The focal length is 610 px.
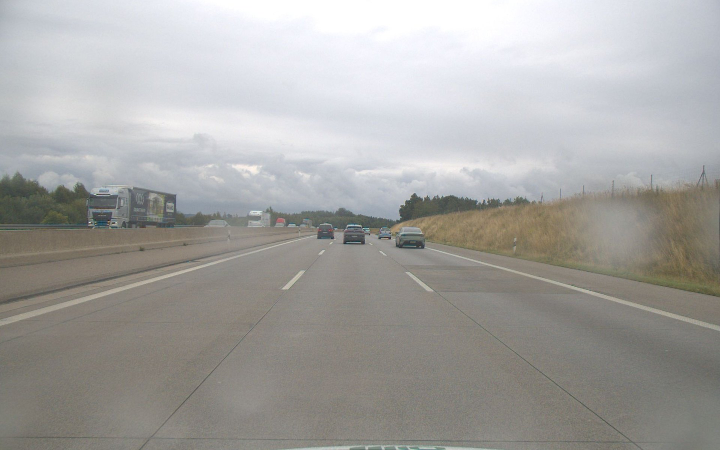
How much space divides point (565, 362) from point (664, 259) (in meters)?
20.0

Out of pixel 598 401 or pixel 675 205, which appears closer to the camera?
pixel 598 401

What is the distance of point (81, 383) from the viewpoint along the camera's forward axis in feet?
18.9

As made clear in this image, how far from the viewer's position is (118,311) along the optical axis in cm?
1033

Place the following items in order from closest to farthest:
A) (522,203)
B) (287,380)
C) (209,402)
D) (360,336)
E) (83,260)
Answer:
(209,402), (287,380), (360,336), (83,260), (522,203)

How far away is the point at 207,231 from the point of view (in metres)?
37.0

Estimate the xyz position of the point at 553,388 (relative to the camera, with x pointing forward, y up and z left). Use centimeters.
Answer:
(583, -153, -180)

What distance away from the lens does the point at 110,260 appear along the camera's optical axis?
20099 mm

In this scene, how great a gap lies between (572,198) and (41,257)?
37612 mm

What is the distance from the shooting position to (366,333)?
8.77 m

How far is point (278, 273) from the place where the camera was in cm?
1884

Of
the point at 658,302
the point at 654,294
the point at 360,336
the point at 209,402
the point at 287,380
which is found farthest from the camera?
the point at 654,294

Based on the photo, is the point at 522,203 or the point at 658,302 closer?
the point at 658,302

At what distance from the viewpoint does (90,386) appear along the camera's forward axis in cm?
565

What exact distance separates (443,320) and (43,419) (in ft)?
20.9

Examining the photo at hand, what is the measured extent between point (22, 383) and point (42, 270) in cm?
1128

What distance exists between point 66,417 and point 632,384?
5170 mm

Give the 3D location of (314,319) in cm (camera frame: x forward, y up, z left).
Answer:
(982, -152, 83)

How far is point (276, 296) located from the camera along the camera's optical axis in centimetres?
1296

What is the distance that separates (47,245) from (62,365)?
41.0 feet

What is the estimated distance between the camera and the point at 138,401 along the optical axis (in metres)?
5.19

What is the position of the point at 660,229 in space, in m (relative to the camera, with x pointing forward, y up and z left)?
(26.51, -0.35, -12.91)

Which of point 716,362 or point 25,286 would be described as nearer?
point 716,362
